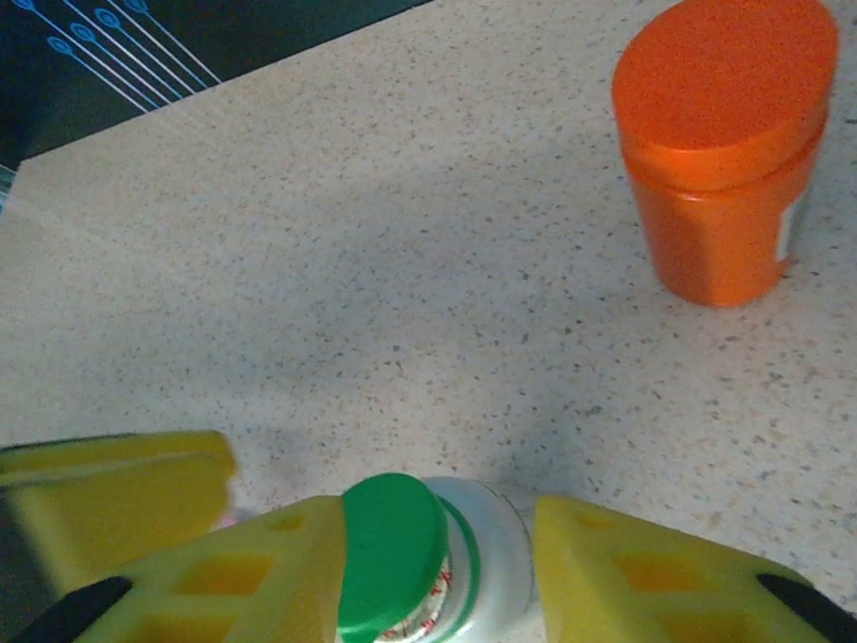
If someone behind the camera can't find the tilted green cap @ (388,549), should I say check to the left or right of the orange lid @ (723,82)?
left
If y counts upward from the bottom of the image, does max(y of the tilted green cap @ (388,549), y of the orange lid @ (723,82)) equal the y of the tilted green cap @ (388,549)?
no
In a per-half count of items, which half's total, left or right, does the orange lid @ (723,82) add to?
right
